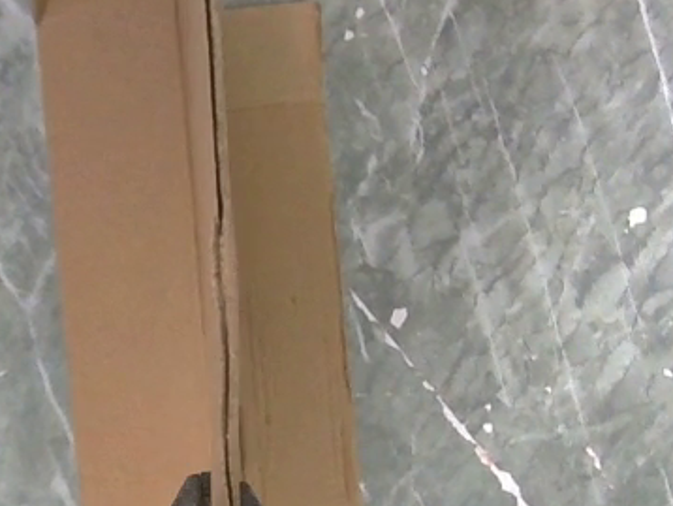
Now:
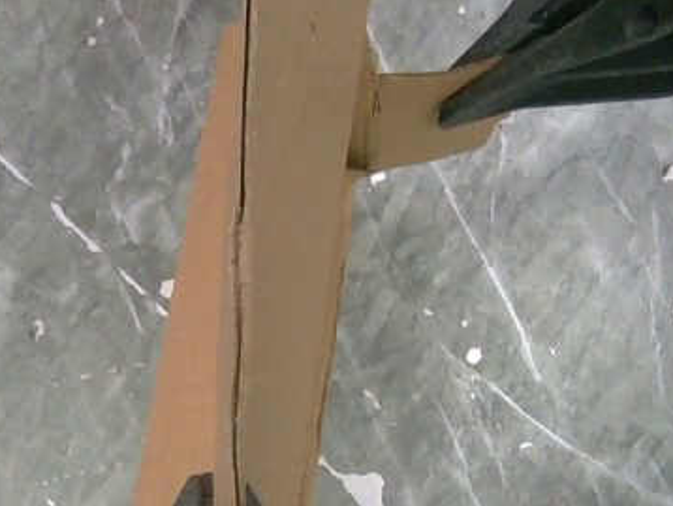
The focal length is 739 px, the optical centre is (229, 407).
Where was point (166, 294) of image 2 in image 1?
[396, 323]
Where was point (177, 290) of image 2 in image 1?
[407, 320]
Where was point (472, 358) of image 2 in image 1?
out of view
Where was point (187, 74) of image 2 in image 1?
[446, 82]
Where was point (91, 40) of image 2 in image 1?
[348, 34]
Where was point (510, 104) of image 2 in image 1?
moved
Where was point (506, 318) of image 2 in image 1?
out of view
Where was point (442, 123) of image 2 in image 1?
moved
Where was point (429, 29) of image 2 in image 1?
out of view
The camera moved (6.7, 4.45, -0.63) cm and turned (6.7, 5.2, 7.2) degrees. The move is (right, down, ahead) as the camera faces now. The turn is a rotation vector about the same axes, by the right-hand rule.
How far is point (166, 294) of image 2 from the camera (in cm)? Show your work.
Match in image 1: (396, 323)
Lens distortion: small
Without the rotation = (396, 323) rotated by (-6.7, -5.2, -7.2) degrees = (320, 395)
Parallax in x = 320 - 166 = 154 px
Pixels from centre = 320 - 229 = 91 px
Depth = (focal length · move right - pixels from centre · move ahead) / parallax = (739 · 6.7 - 91 · (-0.63)) / 154 = (4951.3 - (-57.33)) / 154 = 5008.63 / 154 = 32.5 cm
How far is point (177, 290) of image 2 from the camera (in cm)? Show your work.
Match in image 1: (407, 320)
Lens distortion: small
Without the rotation = (407, 320) rotated by (-6.7, -5.2, -7.2) degrees = (330, 390)
Parallax in x = 330 - 177 = 153 px
Pixels from centre = 330 - 229 = 101 px
Depth = (focal length · move right - pixels from centre · move ahead) / parallax = (739 · 6.7 - 101 · (-0.63)) / 153 = (4951.3 - (-63.63)) / 153 = 5014.93 / 153 = 32.8 cm
